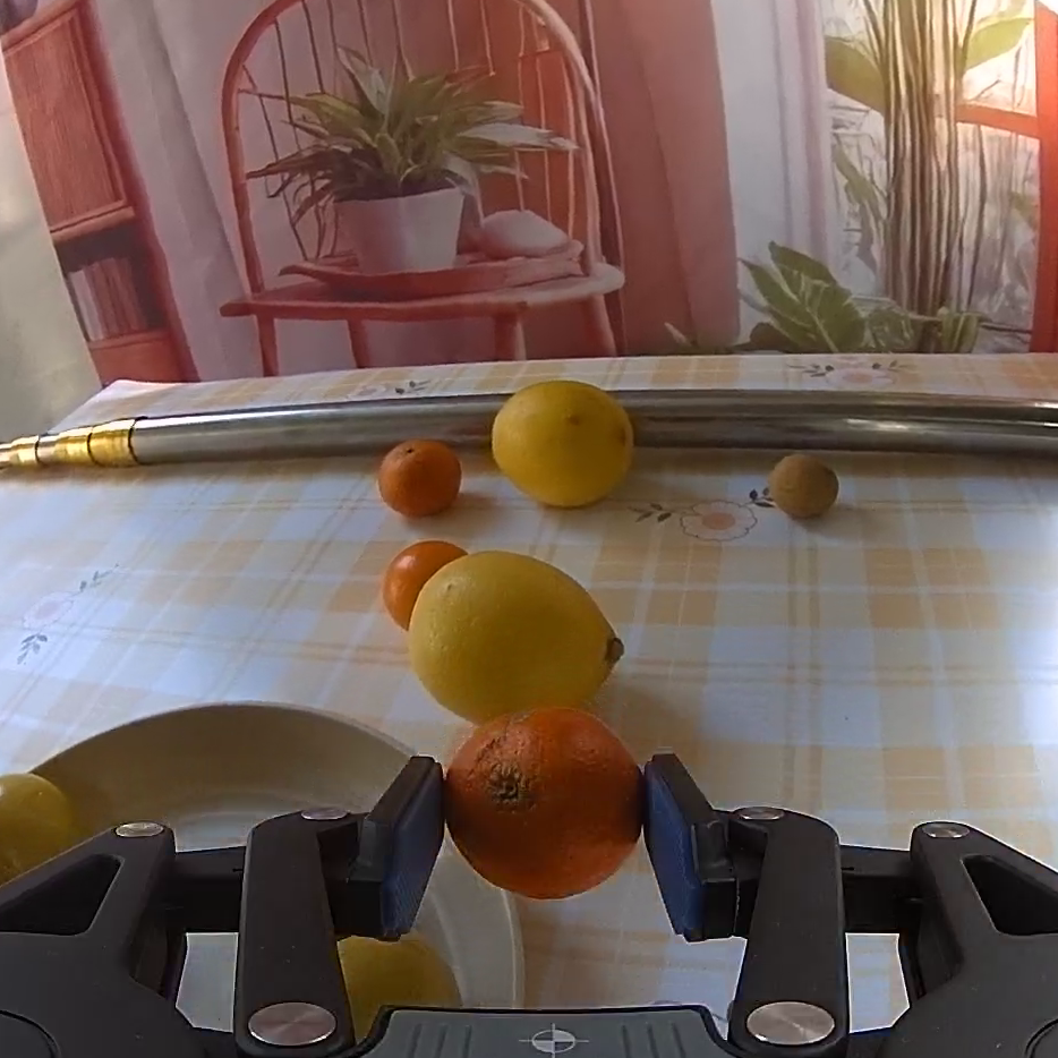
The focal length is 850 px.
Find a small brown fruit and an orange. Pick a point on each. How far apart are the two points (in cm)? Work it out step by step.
Small brown fruit: at (805, 484), depth ≈ 32.8 cm
Orange: at (540, 790), depth ≈ 13.3 cm
Gap in the image plane ≈ 12.7 cm
Depth gap = 32.8 − 13.3 = 19.5 cm
Total distance = √(gap in the image plane² + depth gap²) = √(12.7² + 19.5²) = 23.3 cm
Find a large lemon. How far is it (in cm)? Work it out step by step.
Location: (503, 632)
Edges: (409, 649), (604, 616)
Span in pixels = √((604 − 409)² + (649 − 616)²) = 198 px
Physical span ≈ 6.0 cm
Depth = focal length × physical span ÷ span in pixels = 850 × 6.0 ÷ 198 = 25.8 cm
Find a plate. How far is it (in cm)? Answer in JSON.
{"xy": [201, 769], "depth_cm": 25.3}
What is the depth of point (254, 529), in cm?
40.3
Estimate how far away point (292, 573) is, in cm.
36.5
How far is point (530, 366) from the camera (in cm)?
52.6
